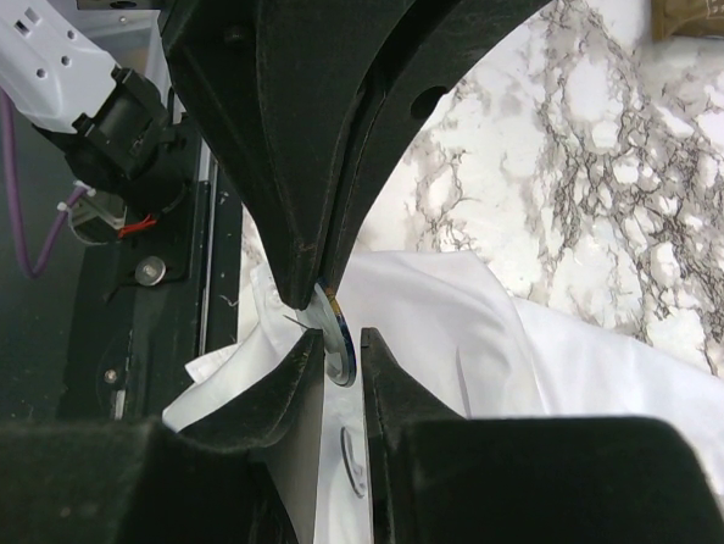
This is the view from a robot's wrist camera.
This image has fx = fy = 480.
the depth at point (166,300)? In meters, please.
About 0.444 m.
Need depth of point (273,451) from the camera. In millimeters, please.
I'd say 65 mm.
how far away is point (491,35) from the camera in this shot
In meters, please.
Roughly 0.083 m.
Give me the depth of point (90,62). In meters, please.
I'd say 0.339 m.
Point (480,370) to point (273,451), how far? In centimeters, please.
24.4 cm
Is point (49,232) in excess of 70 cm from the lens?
no
